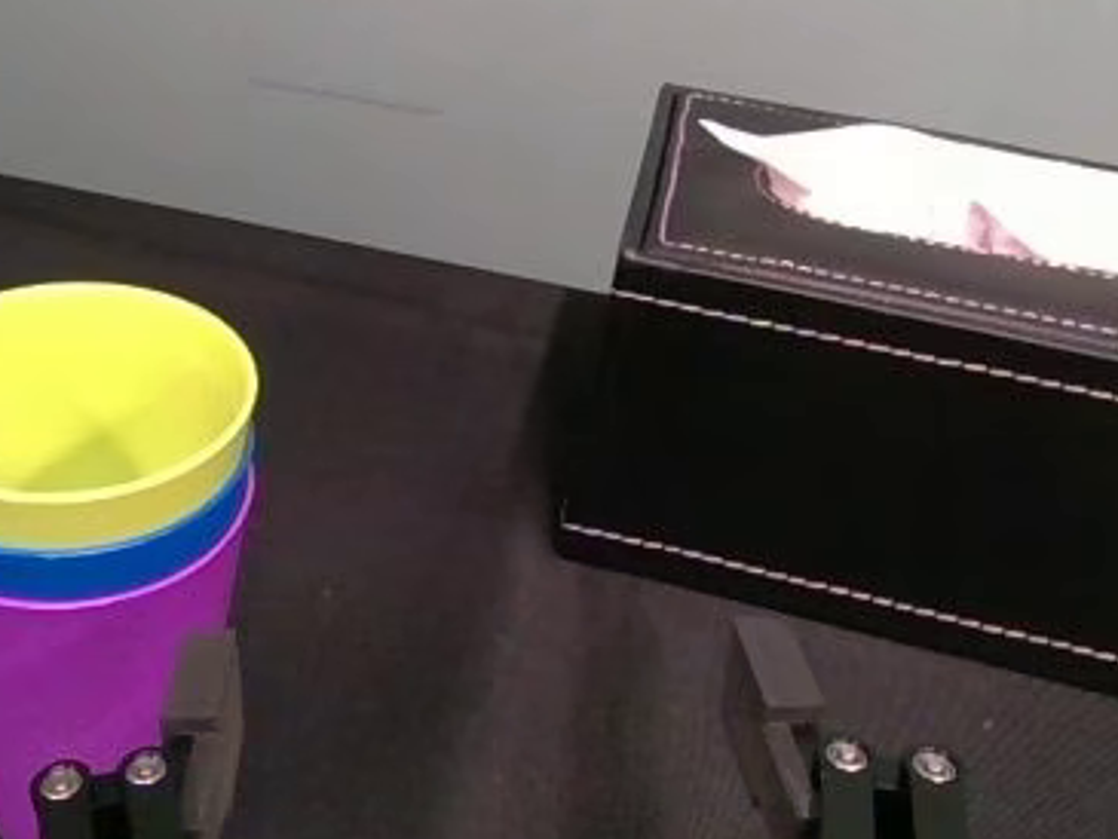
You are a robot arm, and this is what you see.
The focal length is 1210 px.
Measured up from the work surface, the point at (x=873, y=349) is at 8.5cm.
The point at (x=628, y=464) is 3.6cm above the work surface.
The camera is 22.8cm above the work surface.
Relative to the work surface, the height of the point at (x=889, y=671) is 0.0cm.
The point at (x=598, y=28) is 2.1cm above the work surface.
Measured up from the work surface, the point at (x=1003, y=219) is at 9.8cm.
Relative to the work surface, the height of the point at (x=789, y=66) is 1.9cm.
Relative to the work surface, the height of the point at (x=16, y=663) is 6.7cm.
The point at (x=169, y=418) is 8.1cm above the work surface.
